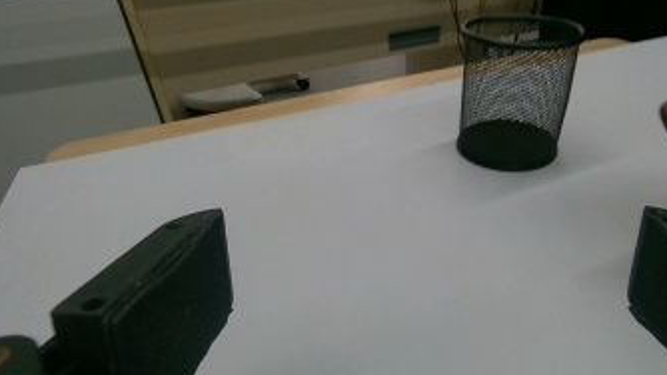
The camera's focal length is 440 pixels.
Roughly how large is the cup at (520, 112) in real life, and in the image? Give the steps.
Physical size ≈ 12.4 cm
Edge pixels: (519, 170), (522, 17)
Size in the image = √((522 - 519)² + (170 - 17)²) = 153 px
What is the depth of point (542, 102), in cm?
31.1
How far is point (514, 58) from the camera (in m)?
0.291
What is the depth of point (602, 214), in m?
0.289
